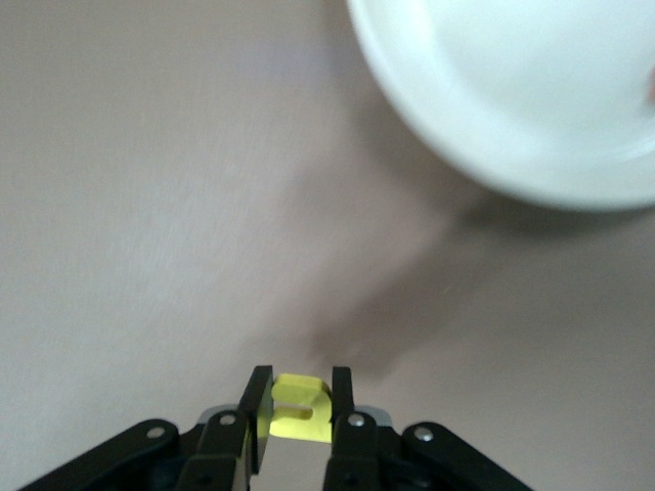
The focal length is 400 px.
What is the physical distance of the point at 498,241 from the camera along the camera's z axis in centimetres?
18.0

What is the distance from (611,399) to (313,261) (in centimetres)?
15.9

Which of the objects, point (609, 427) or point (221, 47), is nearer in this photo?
point (221, 47)

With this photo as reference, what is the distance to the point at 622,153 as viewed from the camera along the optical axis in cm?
16.5

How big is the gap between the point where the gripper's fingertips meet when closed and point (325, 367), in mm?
32

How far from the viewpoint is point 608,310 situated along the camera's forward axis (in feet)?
0.599

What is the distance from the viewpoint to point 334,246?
0.184 meters

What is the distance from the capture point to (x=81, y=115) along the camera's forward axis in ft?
0.590

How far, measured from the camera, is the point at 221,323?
0.193m

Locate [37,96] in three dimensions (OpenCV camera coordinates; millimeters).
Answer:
(-134, -69, 180)

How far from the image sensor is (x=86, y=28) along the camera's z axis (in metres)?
0.173

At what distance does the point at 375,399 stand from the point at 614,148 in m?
0.156

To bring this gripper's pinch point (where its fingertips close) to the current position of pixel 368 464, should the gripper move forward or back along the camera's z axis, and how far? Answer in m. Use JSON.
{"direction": "back", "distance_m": 0.071}

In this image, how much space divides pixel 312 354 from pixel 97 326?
0.109 meters

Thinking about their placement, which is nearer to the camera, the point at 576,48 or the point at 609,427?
the point at 576,48

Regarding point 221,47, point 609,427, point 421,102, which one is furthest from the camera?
point 609,427

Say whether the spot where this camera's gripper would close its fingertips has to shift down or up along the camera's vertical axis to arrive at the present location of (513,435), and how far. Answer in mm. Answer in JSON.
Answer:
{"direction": "down", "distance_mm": 34}

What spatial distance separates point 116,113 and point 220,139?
0.050 metres

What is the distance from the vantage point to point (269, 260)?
18.7 cm

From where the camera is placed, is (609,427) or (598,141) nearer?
(598,141)

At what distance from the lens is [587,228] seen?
0.177 metres

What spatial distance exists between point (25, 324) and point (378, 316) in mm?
178

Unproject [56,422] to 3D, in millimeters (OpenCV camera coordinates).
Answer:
(-144, 93, 207)

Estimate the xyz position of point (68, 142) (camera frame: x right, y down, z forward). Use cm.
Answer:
(-12.2, -4.9, 18.2)

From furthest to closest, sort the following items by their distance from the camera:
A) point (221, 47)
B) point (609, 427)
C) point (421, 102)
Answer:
point (609, 427), point (221, 47), point (421, 102)

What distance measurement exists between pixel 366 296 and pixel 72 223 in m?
0.146

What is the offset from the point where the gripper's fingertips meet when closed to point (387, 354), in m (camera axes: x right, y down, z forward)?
(0.039, -0.008, 0.028)
